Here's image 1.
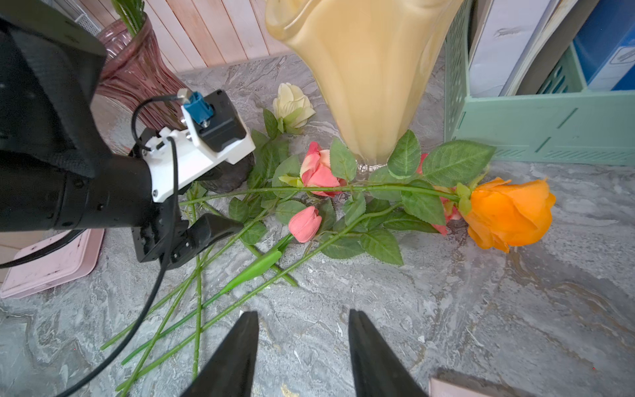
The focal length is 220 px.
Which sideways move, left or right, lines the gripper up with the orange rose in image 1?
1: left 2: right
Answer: 2: right
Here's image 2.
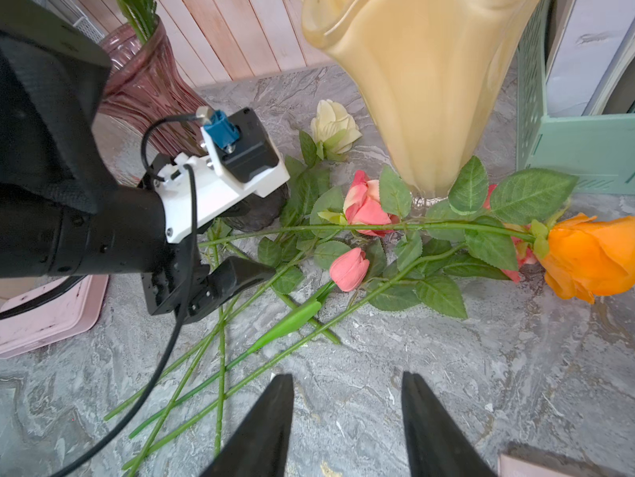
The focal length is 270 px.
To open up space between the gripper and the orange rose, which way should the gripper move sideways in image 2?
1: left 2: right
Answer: 1: left
